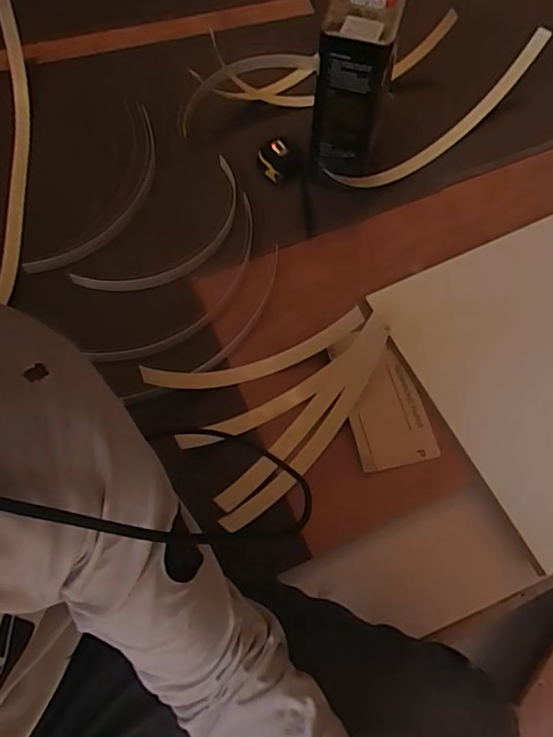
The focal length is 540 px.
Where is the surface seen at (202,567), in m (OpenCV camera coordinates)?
(-0.049, 0.131, 0.356)

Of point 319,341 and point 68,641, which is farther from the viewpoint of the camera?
point 319,341

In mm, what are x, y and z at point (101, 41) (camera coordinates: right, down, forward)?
(-298, -557, 923)

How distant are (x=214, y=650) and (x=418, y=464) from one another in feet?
1.26

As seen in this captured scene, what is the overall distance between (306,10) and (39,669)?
1.11 meters

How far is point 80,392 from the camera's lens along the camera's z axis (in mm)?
251

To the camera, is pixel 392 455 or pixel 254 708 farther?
pixel 392 455

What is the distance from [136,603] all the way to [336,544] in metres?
0.36

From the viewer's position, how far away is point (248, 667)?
1.223ft

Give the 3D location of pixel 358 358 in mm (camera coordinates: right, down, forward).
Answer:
(103, -13, 682)

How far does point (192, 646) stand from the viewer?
0.35 metres

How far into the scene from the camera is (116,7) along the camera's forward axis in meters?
1.34

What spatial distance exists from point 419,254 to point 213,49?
514 millimetres

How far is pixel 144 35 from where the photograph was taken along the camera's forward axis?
0.94 metres

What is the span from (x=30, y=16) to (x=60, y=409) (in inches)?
58.74

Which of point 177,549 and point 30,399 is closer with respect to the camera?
point 30,399

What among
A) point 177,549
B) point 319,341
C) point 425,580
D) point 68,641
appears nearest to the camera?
point 177,549

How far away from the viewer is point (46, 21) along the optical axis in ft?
4.40

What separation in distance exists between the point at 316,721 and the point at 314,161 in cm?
71.8

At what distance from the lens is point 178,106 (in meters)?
0.87

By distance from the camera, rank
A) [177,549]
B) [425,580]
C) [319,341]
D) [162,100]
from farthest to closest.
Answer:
1. [162,100]
2. [319,341]
3. [425,580]
4. [177,549]

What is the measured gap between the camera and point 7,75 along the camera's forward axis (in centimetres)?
92.8

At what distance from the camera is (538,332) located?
630mm
